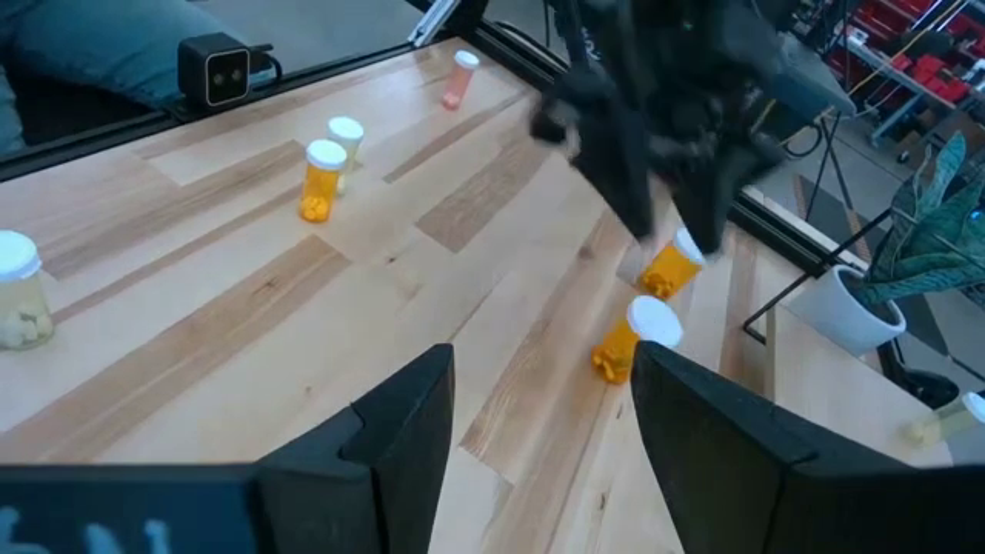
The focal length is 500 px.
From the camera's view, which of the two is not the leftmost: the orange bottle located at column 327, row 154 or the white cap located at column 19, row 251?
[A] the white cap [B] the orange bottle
[B] the orange bottle
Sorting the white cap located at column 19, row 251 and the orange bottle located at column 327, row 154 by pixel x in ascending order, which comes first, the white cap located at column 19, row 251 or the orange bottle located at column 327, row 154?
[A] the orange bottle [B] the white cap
[B] the white cap
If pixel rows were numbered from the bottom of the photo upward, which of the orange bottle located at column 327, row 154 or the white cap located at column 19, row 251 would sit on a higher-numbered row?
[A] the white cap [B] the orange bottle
[B] the orange bottle
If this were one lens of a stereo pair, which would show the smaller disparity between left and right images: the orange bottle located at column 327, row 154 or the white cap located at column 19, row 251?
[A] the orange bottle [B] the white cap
[A] the orange bottle
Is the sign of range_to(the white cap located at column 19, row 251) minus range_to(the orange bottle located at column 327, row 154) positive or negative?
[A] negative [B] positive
[A] negative
